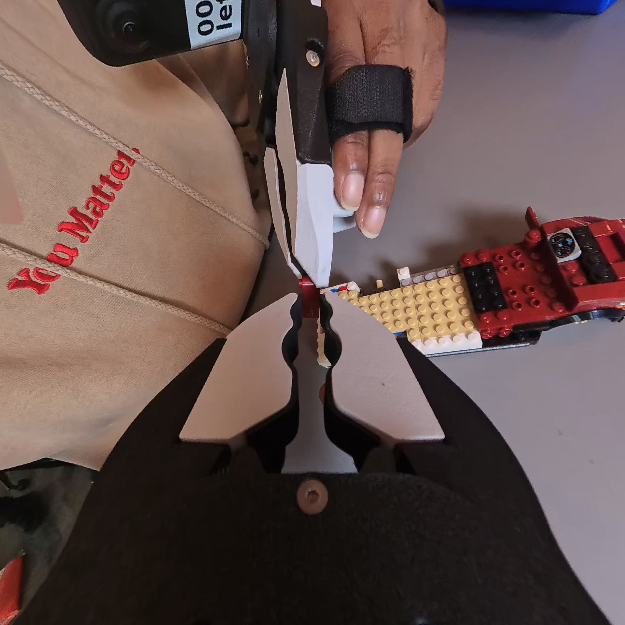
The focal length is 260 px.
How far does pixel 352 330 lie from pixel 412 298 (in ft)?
0.326

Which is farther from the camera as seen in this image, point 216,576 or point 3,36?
point 3,36

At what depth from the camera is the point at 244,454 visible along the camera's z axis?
0.059 metres

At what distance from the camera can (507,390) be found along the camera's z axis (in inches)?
6.01

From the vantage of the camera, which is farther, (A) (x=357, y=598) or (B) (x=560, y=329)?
(B) (x=560, y=329)

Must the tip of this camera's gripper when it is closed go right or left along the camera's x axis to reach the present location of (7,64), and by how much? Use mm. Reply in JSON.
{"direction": "left", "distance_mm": 173}

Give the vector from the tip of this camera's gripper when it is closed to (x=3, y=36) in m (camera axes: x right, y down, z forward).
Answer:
(-0.176, -0.148, 0.005)

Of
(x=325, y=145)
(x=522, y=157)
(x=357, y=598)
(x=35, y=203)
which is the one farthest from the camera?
(x=522, y=157)

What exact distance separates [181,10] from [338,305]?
0.160m

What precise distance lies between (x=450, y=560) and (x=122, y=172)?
256 mm

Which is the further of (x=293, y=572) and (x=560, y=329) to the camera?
(x=560, y=329)

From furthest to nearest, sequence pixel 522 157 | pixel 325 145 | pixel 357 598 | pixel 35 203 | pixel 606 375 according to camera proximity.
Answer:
pixel 522 157 → pixel 35 203 → pixel 606 375 → pixel 325 145 → pixel 357 598

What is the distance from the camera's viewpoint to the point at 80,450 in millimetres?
211

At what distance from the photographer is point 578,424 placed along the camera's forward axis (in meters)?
0.134

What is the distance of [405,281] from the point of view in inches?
7.58

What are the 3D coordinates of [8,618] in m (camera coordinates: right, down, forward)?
(-1.488, 1.501, 1.284)

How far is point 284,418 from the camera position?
6.9 cm

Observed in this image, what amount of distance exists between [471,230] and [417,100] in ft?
0.348

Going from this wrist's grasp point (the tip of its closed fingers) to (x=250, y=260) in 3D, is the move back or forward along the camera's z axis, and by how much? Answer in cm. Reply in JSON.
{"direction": "forward", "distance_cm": 12.1}

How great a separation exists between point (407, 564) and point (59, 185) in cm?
24.4

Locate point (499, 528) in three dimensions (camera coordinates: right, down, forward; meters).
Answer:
(0.035, 0.040, 0.049)

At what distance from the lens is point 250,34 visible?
14.1cm

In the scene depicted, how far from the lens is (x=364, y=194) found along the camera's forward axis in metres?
0.127

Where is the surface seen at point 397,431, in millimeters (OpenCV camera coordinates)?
(21, 29, 65)

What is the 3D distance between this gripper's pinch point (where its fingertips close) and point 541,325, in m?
0.128

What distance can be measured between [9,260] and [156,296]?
7.6 cm

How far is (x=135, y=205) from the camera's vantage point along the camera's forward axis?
19.2 centimetres
